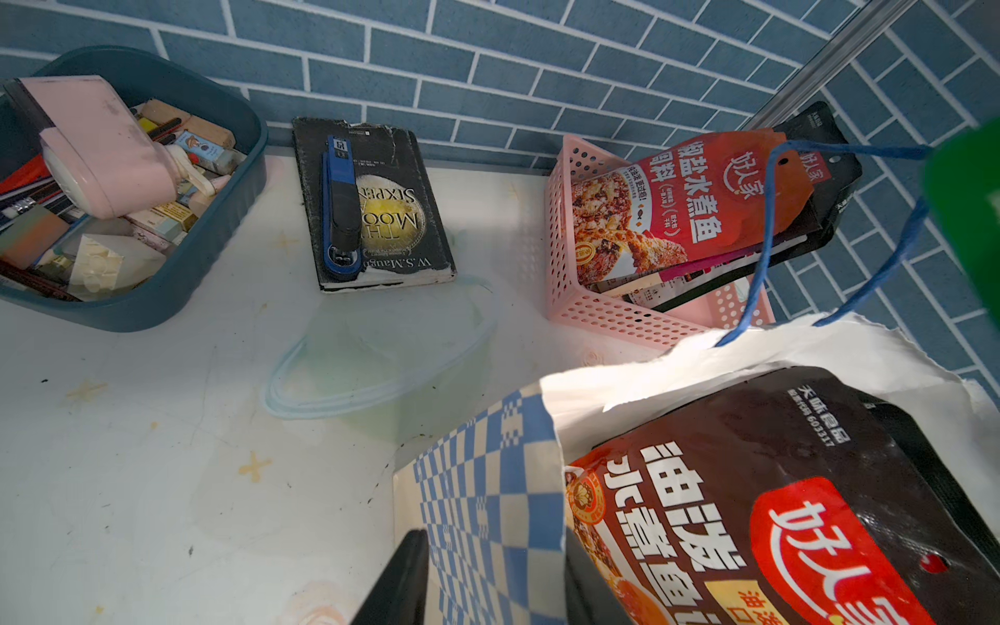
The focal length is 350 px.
To nest the black book seen at (404, 244) onto the red-and-brown packet seen at (675, 209), which horizontal direction must the black book seen at (404, 244) move as the camera sees it: left or right? -> right
Which side of the red-and-brown packet seen at (675, 209), left or right in the camera view, faces away from the black book seen at (404, 244)? -> right
